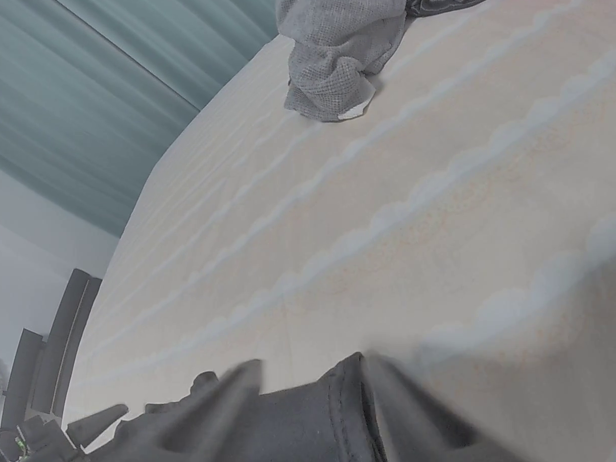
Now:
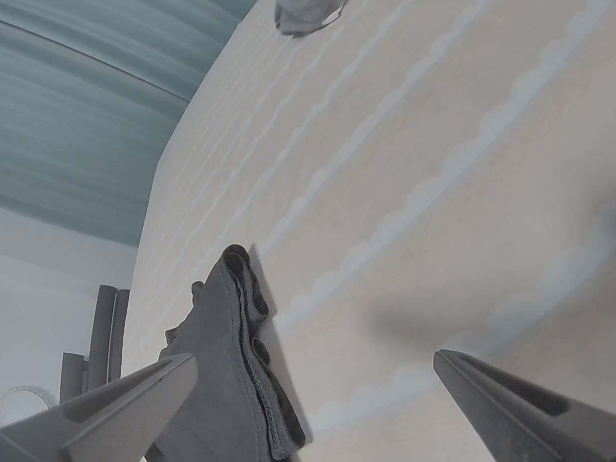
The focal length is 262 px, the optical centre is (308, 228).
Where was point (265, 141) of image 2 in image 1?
[229, 268]
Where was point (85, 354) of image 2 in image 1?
[45, 335]
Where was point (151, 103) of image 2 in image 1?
[162, 103]
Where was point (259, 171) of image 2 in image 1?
[213, 311]
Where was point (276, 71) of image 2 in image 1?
[270, 155]
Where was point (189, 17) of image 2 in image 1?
[218, 24]
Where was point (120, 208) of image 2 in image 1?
[111, 197]
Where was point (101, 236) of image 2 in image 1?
[87, 219]
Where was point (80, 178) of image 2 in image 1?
[77, 159]
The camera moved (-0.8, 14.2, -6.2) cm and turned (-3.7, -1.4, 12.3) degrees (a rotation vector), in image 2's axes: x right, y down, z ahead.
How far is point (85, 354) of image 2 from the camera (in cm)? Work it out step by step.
In image 1: (45, 335)
Lens distortion: too large to triangulate
Depth ≈ 166.7 cm
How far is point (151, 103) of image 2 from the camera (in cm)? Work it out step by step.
In image 1: (162, 103)
Lens distortion: too large to triangulate
Depth ≈ 139.0 cm
